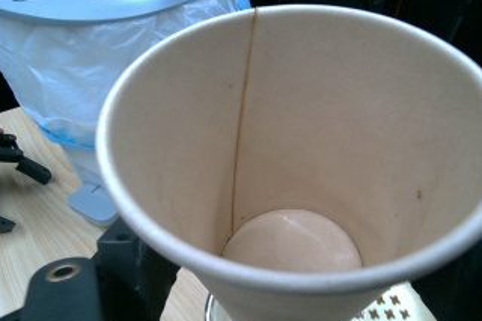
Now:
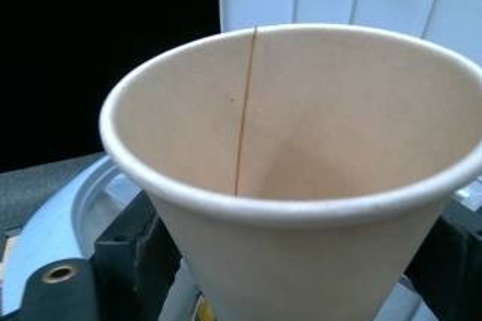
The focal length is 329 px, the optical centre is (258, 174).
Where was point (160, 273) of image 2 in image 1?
on the gripper
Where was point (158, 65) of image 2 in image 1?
moved
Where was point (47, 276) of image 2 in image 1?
on the gripper
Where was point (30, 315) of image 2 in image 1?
on the gripper
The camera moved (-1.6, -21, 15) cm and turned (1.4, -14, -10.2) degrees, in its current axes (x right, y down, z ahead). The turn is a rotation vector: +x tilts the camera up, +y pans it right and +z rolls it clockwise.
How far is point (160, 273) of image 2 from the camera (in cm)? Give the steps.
In image 1: it moves with the camera, so can't triangulate
Depth ≈ 8.0 cm
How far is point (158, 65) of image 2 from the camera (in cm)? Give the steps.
In image 1: it moved, so can't triangulate
Depth ≈ 7.9 cm
